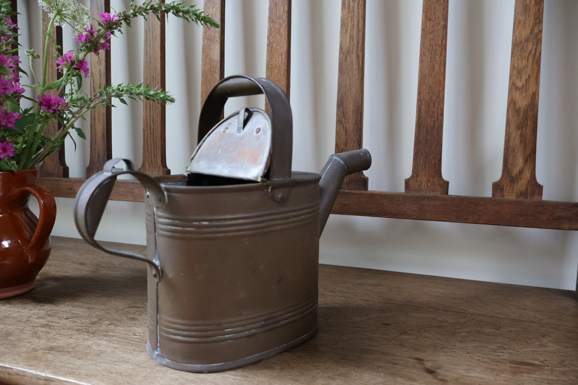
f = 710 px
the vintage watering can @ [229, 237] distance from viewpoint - 686 millimeters
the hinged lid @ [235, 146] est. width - 98 millimeters
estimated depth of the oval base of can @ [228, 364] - 703 millimeters
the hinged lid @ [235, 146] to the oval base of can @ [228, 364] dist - 219 millimeters
